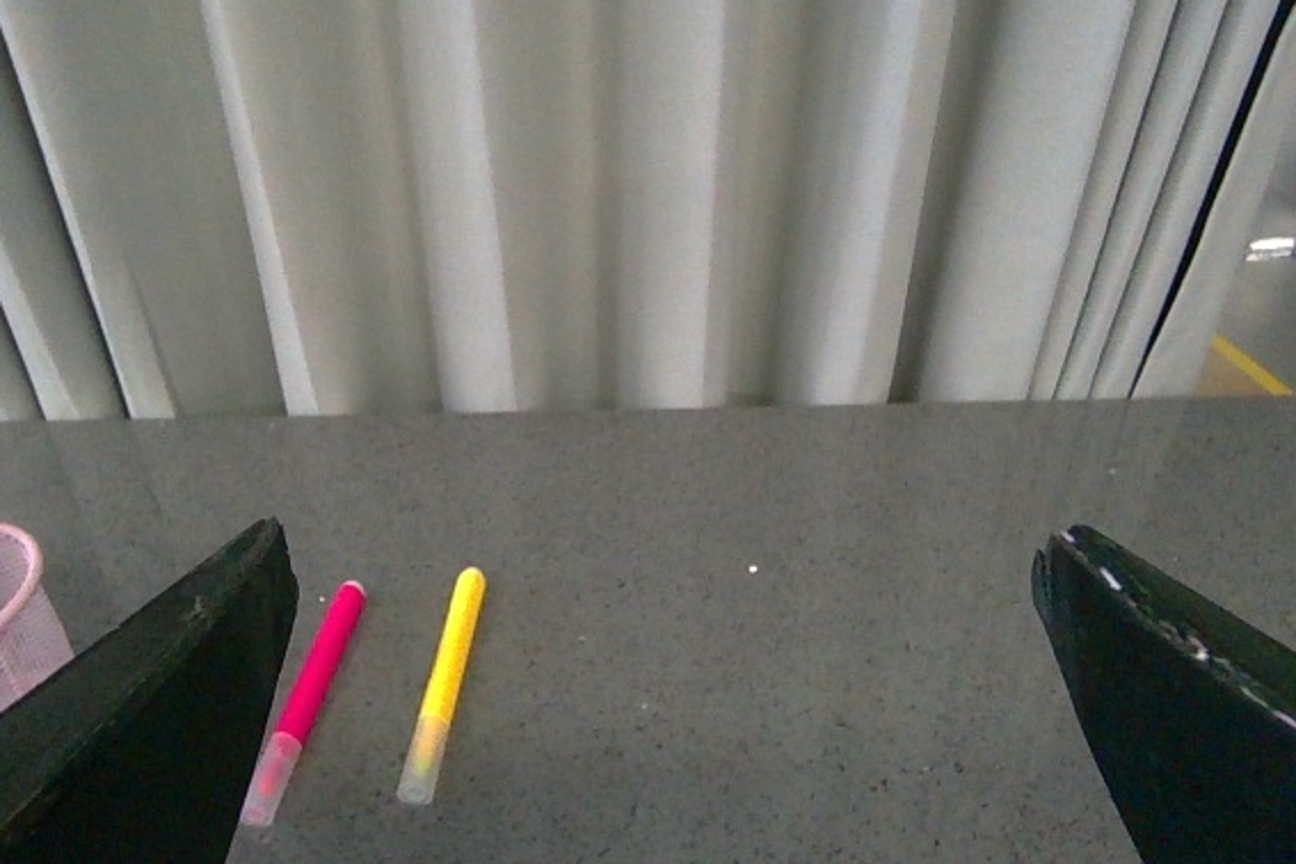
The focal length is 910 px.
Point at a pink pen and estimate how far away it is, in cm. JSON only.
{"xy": [284, 737], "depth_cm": 40.3}
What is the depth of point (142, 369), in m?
0.650
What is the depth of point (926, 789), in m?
0.386
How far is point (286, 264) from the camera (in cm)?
59.9
